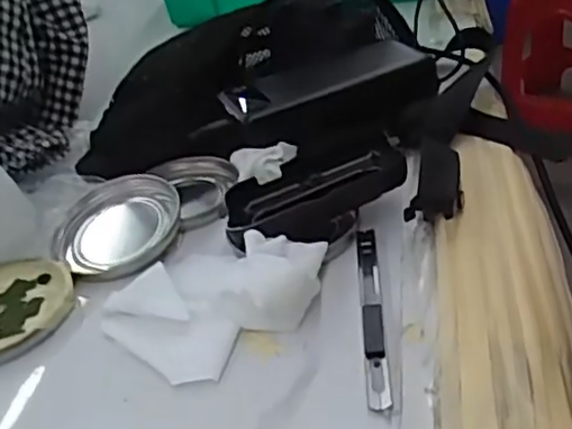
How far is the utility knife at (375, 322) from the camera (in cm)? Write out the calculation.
Edge pixels: (363, 230), (381, 413)
True size parallel to the image plane ≈ 9.4 cm
Apparent size = √((381 − 363)² + (413 − 230)²) = 184 px
Focal length ≈ 710 px
Distance = focal length × true size / apparent size = 710 × 9.4 / 184 = 36.3 cm
